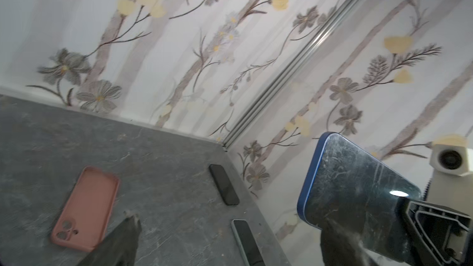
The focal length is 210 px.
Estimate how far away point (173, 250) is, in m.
0.44
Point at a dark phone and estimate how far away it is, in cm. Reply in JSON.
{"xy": [251, 254], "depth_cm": 57.9}
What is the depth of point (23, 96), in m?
0.47
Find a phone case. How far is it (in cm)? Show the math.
Location: (79, 230)
Endpoints: (71, 247), (108, 174)
Apparent span = √((108 - 71)² + (247 - 174)²) = 82 px
True span ≈ 14.4 cm
Depth = focal length · true span / apparent span = 210 · 14.4 / 82 = 36.9 cm
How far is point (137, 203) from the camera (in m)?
0.46
